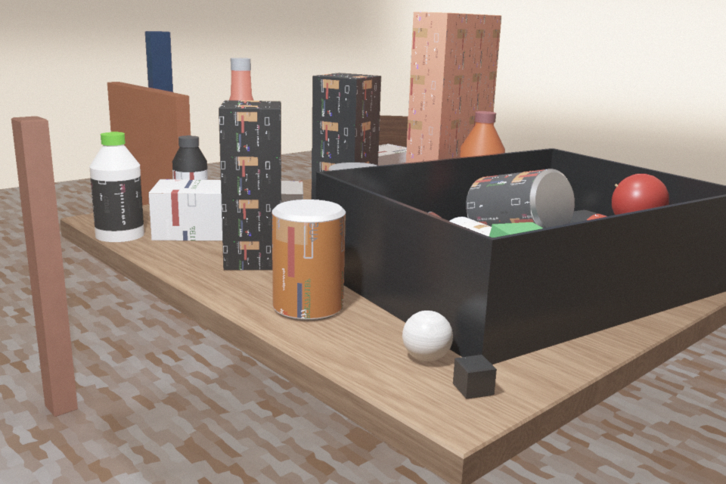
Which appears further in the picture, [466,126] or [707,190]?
[466,126]

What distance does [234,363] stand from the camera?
2500 mm

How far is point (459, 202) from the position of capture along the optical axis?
965mm

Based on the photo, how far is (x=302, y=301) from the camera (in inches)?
27.81

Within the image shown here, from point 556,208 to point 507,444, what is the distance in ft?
1.113

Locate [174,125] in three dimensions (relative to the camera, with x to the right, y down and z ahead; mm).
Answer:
(-922, -567, 3463)

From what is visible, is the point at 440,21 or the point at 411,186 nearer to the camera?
the point at 411,186

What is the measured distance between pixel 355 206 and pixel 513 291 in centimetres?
21.7

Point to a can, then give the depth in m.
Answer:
[308, 259], 0.693 m

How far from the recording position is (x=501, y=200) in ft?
2.671

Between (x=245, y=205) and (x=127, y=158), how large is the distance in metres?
0.210

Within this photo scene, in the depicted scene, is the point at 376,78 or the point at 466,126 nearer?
the point at 376,78

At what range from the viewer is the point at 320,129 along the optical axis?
99.0 centimetres

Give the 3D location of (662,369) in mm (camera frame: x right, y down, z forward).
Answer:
(1079, 460, 2557)

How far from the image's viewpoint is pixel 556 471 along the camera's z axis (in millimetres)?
1954

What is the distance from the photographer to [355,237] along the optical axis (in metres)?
0.780

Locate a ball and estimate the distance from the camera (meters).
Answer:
(427, 336), 0.617 meters

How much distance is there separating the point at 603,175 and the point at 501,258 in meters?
0.433

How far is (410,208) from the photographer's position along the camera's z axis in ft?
2.252
